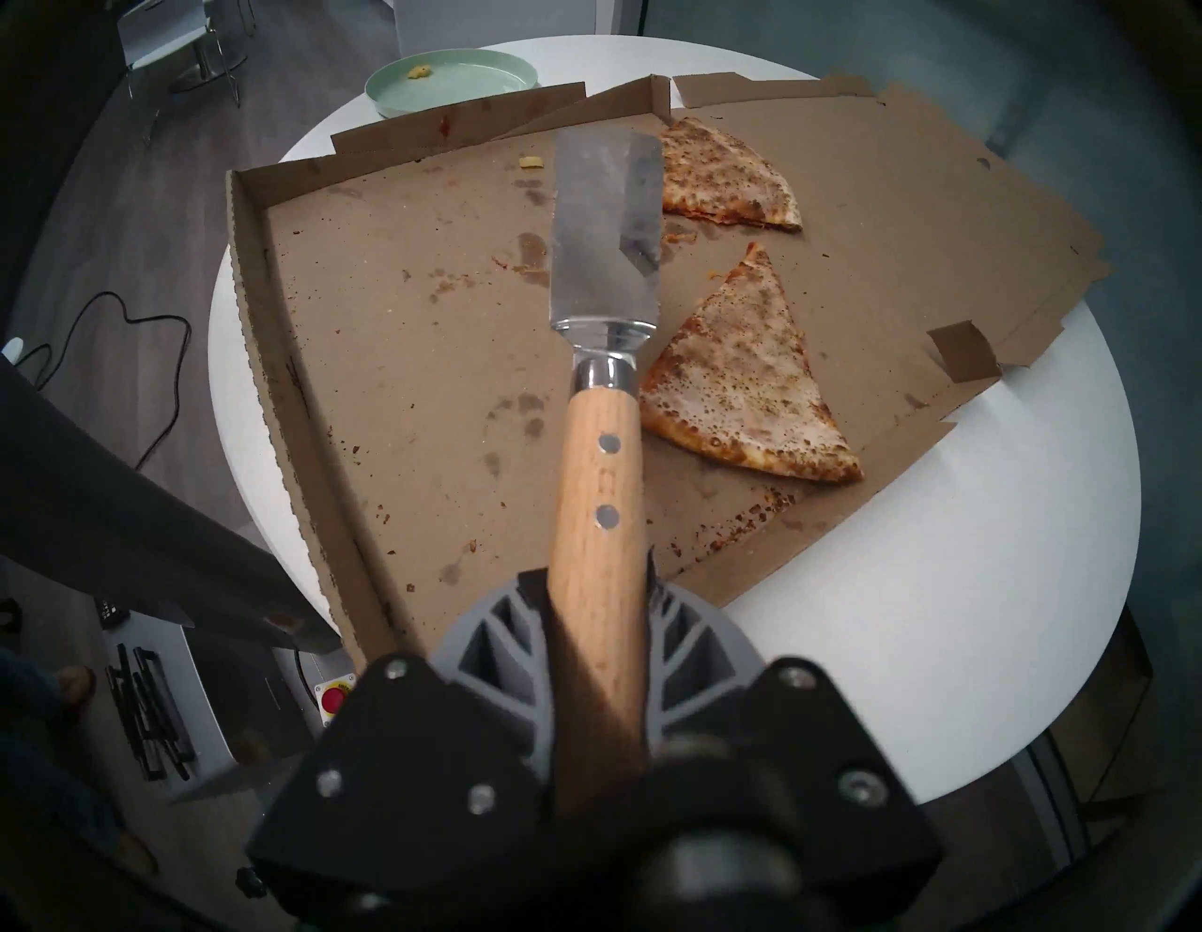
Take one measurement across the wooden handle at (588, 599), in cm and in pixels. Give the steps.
True span ≈ 2.1 cm
Opposite edges: (551, 600), (645, 599)
Span in the image = sqrt((645 - 551)^2 + (600 - 599)^2) = 94 px
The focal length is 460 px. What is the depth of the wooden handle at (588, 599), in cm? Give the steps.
Depth = focal length * true span / span in the image = 460 * 2.1 / 94 = 10.3 cm
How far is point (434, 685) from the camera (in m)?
0.07
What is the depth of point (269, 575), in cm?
52.8
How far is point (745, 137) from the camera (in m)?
0.45
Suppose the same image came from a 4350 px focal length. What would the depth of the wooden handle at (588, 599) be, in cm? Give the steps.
Depth = focal length * true span / span in the image = 4350 * 2.1 / 94 = 97.2 cm
